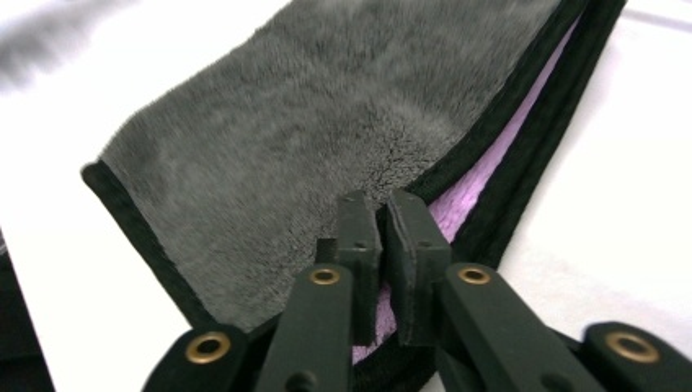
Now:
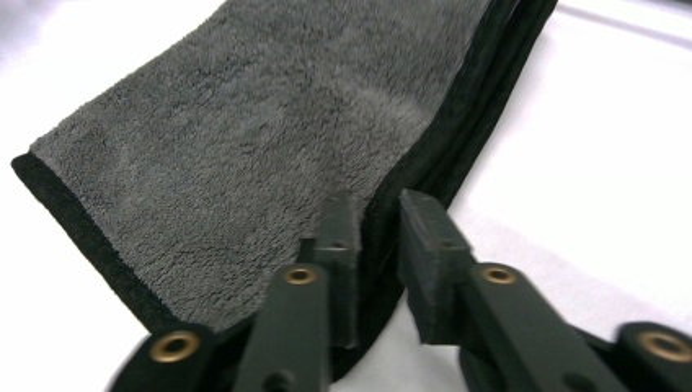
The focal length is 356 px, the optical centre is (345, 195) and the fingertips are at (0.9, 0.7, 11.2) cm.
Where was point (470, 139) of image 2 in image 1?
[536, 153]
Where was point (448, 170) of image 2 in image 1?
[516, 184]
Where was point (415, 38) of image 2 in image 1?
[458, 55]
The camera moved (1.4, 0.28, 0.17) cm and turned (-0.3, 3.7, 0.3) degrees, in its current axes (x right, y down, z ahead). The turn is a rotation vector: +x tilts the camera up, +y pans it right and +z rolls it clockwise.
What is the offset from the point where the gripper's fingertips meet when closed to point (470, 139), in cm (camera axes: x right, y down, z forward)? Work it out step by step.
Match in image 1: (536, 153)
Lens distortion: small
With the camera's turn undone = (536, 153) rotated by (0.3, -3.7, -0.3) degrees = (507, 152)
Disparity in x = 507 - 470 = 37 px
Pixels from centre = 507 - 345 = 162 px
Depth = (focal length · move right - pixels from centre · move ahead) / disparity = (356 · 1.4 - 162 · 0.17) / 37 = (498.4 - 27.54) / 37 = 470.86 / 37 = 12.7 cm
Right of the camera = (x - centre x) · depth / focal length = (470 - 345) · 12.7 / 356 = 4.5 cm
Down from the camera = (y - centre y) · depth / focal length = (139 - 195) · 12.7 / 356 = -2.0 cm
From the fingertips = (right, down, depth) - fingertips = (4.5, -2.0, 12.7) - (0.9, 0.7, 11.2) = (3.6, -2.7, 1.5) cm
Would the fingertips close on that exact spot? no
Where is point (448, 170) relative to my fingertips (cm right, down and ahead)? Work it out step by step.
Match in image 1: (516, 184)
Lens distortion: small
With the camera's turn undone = (516, 184) rotated by (0.3, -3.7, -0.3) degrees = (488, 182)
Disparity in x = 488 - 448 = 40 px
Pixels from centre = 488 - 345 = 143 px
Depth = (focal length · move right - pixels from centre · move ahead) / disparity = (356 · 1.4 - 143 · 0.17) / 40 = (498.4 - 24.31) / 40 = 474.09 / 40 = 11.9 cm
Right of the camera = (x - centre x) · depth / focal length = (448 - 345) · 11.9 / 356 = 3.4 cm
Down from the camera = (y - centre y) · depth / focal length = (170 - 195) · 11.9 / 356 = -0.8 cm
From the fingertips = (right, down, depth) - fingertips = (3.4, -0.8, 11.9) - (0.9, 0.7, 11.2) = (2.5, -1.5, 0.7) cm
Would the fingertips close on that exact spot? maybe
